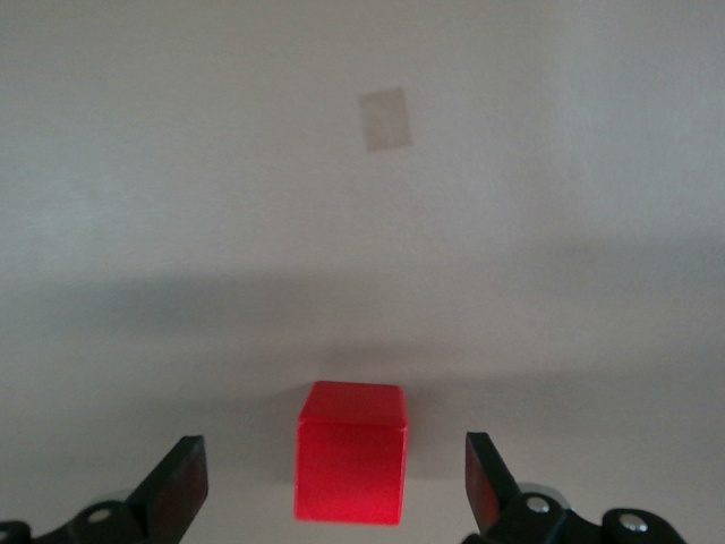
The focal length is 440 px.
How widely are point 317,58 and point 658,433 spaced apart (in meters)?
0.27

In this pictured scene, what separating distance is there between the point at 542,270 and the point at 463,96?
0.318 ft

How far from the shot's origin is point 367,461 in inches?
7.37

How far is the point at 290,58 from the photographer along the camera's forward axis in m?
0.22

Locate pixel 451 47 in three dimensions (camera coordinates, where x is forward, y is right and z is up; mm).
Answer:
(218, 43, 115)

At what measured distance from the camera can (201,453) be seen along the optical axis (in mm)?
146

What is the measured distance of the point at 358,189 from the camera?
0.22 metres

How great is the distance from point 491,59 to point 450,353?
15.0 cm

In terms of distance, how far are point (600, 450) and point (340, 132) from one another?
0.713 ft

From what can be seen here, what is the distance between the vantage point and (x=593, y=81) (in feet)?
0.72

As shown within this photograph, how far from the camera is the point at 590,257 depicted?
0.23 metres

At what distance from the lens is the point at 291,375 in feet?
0.77

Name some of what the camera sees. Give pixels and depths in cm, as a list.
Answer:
- red block [350,468]: 18.8 cm

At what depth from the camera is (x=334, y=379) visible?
0.765ft

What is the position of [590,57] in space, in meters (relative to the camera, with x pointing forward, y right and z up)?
(0.217, 0.112, 0.110)
